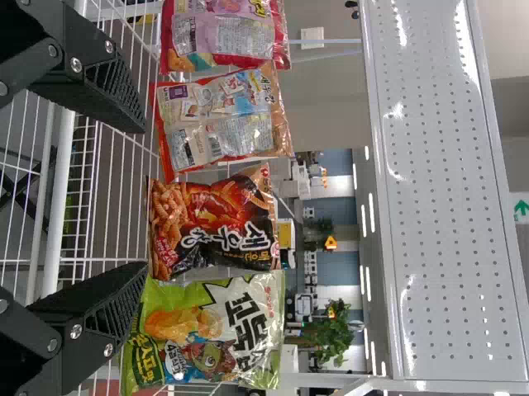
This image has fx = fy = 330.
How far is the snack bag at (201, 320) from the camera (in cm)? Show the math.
Real size ≈ 13.0 cm
Opposite edges: (200, 282), (205, 379)
Size in pixels = √((205 - 200)² + (379 - 282)²) = 97 px
Distance from the camera = focal length · real size / size in pixels = 330 · 13.0 / 97 = 44.2 cm
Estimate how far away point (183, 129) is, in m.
0.51
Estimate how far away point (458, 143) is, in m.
0.52
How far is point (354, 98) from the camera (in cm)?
165.5
